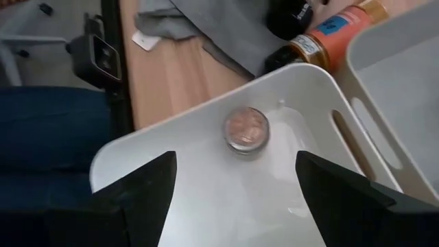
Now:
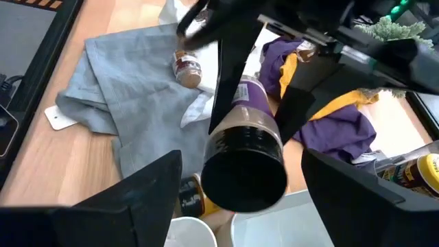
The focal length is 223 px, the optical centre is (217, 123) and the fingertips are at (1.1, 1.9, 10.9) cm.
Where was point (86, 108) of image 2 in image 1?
[162, 20]
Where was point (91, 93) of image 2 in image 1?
[159, 2]
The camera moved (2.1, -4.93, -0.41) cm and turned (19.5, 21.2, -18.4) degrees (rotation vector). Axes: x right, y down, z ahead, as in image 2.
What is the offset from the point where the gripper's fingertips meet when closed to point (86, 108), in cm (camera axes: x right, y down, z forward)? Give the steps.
Match in image 1: (162, 20)
Lens distortion: small
Without the rotation = (162, 20) rotated by (-19.5, -21.2, 18.4) degrees = (101, 68)
Shift in y = 68 - 108 = -40 px
Pixels from centre = 68 - 123 = -55 px
Depth = (focal length * move down - pixels from centre * move ahead) / shift = (223 * (-4.93) - (-55) * (-0.41)) / (-40) = (-1099.39 - 22.55) / (-40) = -1121.94 / (-40) = 28.0 cm
Right of the camera: about -16.6 cm
Down from the camera: about -1.8 cm
Offset = (right, down, depth) - fingertips = (-16.6, -1.8, 28.0) - (1.1, 1.9, 10.9) = (-17.7, -3.7, 17.1) cm
Between the fingers? no
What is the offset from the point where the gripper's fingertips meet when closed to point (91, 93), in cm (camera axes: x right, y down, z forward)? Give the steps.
Match in image 1: (159, 2)
Lens distortion: small
Without the rotation = (159, 2) rotated by (-19.5, -21.2, 18.4) degrees = (106, 53)
Shift in y = 53 - 93 = -40 px
Pixels from centre = 53 - 123 = -70 px
Depth = (focal length * move down - pixels from centre * move ahead) / shift = (223 * (-4.93) - (-70) * (-0.41)) / (-40) = (-1099.39 - 28.7) / (-40) = -1128.09 / (-40) = 28.2 cm
Right of the camera = (x - centre x) * depth / focal length = (91 - 217) * 28.2 / 223 = -15.9 cm
Down from the camera = (y - centre y) * depth / focal length = (93 - 123) * 28.2 / 223 = -3.8 cm
Offset = (right, down, depth) - fingertips = (-15.9, -3.8, 28.2) - (1.1, 1.9, 10.9) = (-17.0, -5.7, 17.3) cm
Between the fingers? no
